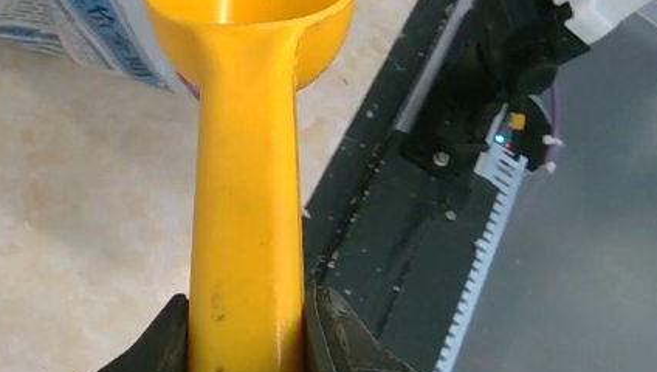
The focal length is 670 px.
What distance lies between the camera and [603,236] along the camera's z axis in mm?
668

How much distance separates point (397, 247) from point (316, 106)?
0.142 metres

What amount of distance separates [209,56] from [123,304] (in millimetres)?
348

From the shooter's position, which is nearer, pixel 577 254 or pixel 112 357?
pixel 112 357

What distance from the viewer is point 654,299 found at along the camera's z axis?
0.663m

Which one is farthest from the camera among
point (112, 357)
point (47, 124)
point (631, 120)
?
point (631, 120)

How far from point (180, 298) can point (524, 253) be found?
527 mm

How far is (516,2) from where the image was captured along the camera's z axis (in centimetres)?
53.6

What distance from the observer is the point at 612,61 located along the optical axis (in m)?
0.771

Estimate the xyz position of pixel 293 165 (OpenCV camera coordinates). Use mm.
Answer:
(-8, -4, 142)

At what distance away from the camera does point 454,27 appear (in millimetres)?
698

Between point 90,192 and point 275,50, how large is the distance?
367 millimetres

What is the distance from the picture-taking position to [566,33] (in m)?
0.526

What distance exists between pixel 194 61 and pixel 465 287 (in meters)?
0.455

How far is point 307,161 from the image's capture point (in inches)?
22.48

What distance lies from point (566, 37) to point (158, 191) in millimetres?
329

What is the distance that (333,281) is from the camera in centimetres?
53.6

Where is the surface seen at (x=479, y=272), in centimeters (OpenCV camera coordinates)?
(12.8, 7.5, 59.3)

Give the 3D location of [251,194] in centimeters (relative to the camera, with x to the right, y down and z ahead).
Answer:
(-1.6, 0.2, 13.5)

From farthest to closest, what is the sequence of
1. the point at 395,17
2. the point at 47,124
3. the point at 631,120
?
1. the point at 631,120
2. the point at 395,17
3. the point at 47,124

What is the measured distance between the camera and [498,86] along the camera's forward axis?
59.0 centimetres

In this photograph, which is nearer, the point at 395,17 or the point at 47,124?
the point at 47,124
